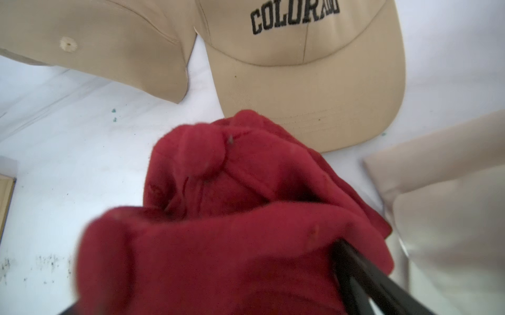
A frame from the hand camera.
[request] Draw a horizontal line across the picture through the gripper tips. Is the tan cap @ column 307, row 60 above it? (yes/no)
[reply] Yes
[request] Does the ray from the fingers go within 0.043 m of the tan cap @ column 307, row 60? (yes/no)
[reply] No
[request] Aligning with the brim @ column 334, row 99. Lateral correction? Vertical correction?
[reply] 0.071 m right, then 0.059 m up
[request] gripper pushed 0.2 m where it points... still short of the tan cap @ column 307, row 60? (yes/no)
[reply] No
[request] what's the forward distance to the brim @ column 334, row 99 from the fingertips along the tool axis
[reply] About 0.087 m
